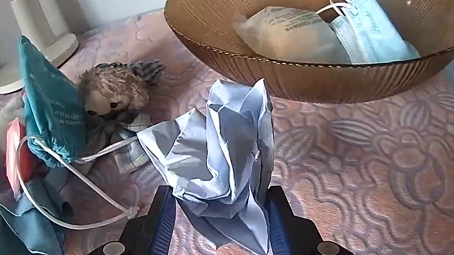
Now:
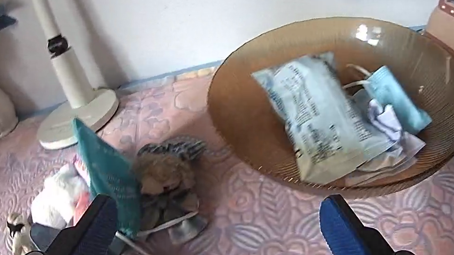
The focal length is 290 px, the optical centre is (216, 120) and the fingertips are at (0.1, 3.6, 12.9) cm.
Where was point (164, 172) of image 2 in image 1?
[111, 84]
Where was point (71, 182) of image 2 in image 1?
[15, 113]
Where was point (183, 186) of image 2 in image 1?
[133, 104]
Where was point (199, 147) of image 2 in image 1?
[156, 65]
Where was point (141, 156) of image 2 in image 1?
[89, 72]
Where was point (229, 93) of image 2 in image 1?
[191, 7]
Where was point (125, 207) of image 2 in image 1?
[69, 134]
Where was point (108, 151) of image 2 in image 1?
[56, 76]
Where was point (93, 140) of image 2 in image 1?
[38, 60]
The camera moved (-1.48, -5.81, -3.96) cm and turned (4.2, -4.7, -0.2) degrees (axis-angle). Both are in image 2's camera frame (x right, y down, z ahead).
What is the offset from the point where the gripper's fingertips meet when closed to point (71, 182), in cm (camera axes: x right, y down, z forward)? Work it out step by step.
In image 1: (15, 113)
Lens distortion: too large to triangulate
Depth ≈ 28.9 cm
Right of the camera ≈ -16.1 cm
Down from the camera ≈ 6.9 cm
Offset = (right, down, depth) − fingertips = (-16.1, 6.9, 28.9) − (0.1, 3.6, 12.9) = (-16.2, 3.3, 16.0) cm
If I closed now, would that point be between the fingertips? no
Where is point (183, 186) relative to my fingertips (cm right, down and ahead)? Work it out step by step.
In image 1: (133, 104)
Lens distortion: small
Corrected for the turn = (133, 104) rotated by (-4.2, 4.7, 0.2) degrees = (158, 125)
Shift in y = 125 − 186 = -61 px
Pixels from centre = 125 − 120 = 5 px
Depth = (focal length × move down − pixels from centre × move ahead) ÷ shift = (290 × (-5.81) − 5 × (-3.96)) ÷ (-61) = (-1684.9 − (-19.8)) ÷ (-61) = -1665.1 ÷ (-61) = 27.3 cm
Right of the camera ≈ -3.2 cm
Down from the camera ≈ 6.3 cm
Offset = (right, down, depth) − fingertips = (-3.2, 6.3, 27.3) − (0.1, 3.6, 12.9) = (-3.3, 2.7, 14.4) cm
If I closed now, would that point be between the fingertips? no
